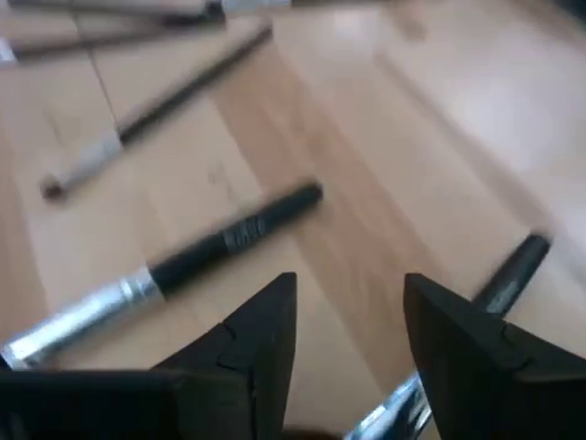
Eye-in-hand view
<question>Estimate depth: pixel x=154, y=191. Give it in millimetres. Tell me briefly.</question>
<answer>Pixel x=154, y=191 sits 170mm from the camera.</answer>
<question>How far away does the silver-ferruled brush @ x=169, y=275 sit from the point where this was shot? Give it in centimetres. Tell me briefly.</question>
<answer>Relative to the camera, the silver-ferruled brush @ x=169, y=275 sits at a depth of 14.6cm.</answer>
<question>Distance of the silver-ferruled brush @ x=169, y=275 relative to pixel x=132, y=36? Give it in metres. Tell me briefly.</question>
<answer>Measured point to point, pixel x=132, y=36 and the silver-ferruled brush @ x=169, y=275 are 0.147m apart.</answer>
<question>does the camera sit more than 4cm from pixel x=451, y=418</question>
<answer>yes</answer>
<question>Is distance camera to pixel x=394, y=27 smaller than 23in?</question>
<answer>yes</answer>
